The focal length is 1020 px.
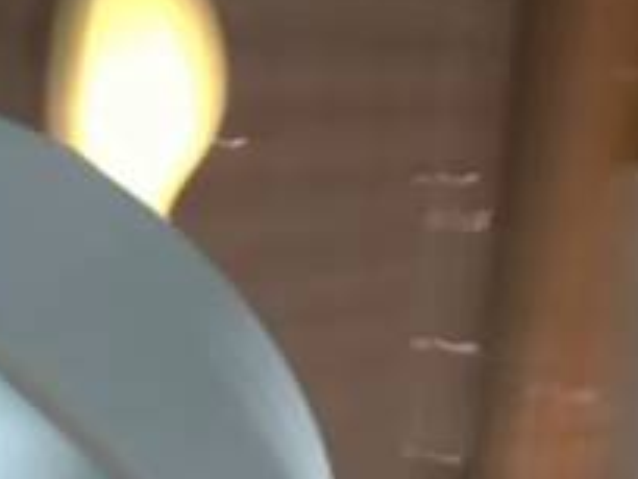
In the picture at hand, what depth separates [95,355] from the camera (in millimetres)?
74

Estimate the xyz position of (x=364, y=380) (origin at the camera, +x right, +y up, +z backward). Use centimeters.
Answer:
(1.4, -4.3, -30.7)

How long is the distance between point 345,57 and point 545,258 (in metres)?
0.13

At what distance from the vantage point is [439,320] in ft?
1.07

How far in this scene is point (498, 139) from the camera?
0.33 m

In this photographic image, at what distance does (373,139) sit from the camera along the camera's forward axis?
0.29 m

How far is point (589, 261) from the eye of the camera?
1.248 ft

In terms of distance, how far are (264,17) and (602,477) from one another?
23.5 centimetres

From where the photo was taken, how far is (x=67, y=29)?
0.21 metres

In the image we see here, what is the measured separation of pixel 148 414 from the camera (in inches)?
2.91

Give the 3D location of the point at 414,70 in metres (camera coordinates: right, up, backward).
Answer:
(0.027, 0.047, -0.293)

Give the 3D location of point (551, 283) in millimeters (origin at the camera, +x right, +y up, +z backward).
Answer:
(84, -16, -368)

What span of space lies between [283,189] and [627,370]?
0.576 ft

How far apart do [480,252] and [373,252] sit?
5.2 centimetres

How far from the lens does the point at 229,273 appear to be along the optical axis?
0.861ft

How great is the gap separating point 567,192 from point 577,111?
2.8cm

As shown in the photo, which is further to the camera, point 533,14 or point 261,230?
point 533,14

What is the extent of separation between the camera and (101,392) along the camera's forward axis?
0.07m

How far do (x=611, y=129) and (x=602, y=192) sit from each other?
0.02 metres

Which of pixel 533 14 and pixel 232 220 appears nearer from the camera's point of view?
pixel 232 220
